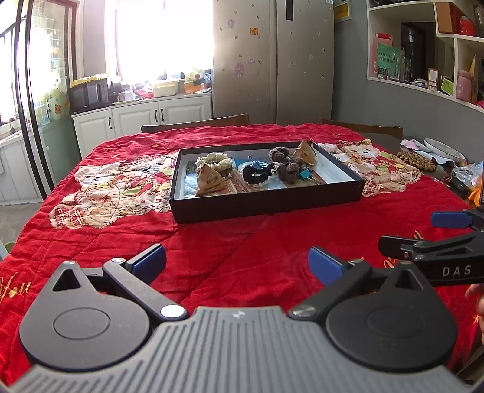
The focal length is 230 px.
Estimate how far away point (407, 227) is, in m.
0.29
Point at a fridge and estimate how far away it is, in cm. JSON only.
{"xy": [274, 52], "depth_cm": 134.2}
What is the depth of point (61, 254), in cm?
24.5
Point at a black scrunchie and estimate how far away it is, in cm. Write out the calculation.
Position in the image: (253, 175)
Edges: (242, 175), (271, 172)
Size in the image = √((271 - 242)² + (175 - 172)²) = 29 px
Physical size ≈ 5.3 cm
Distance from the camera = focal length × physical size / size in the image = 230 × 5.3 / 29 = 42.0 cm
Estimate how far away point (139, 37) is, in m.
1.77
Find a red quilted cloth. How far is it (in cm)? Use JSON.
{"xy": [251, 261], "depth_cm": 25.6}
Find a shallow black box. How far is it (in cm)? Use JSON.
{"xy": [345, 186], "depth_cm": 33.9}
